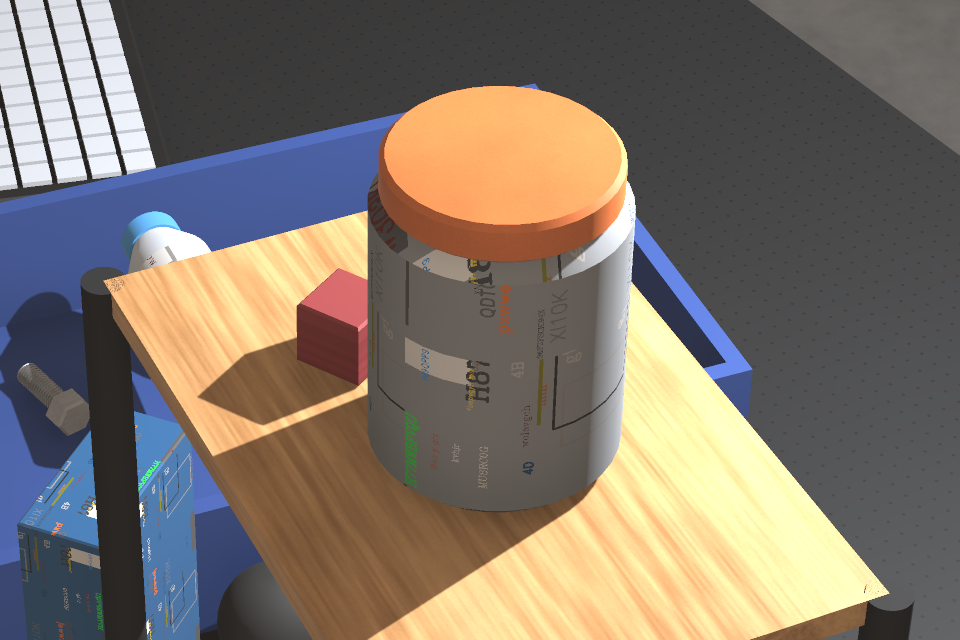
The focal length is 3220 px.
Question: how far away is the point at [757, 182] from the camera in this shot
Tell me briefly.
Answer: Depth: 1.80 m.

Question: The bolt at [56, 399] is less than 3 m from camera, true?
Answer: yes

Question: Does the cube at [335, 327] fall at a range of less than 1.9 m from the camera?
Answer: yes

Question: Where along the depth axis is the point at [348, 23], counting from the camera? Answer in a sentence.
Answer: It's 1.91 m away.

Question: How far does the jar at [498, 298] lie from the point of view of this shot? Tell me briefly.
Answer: 1.02 m from the camera.

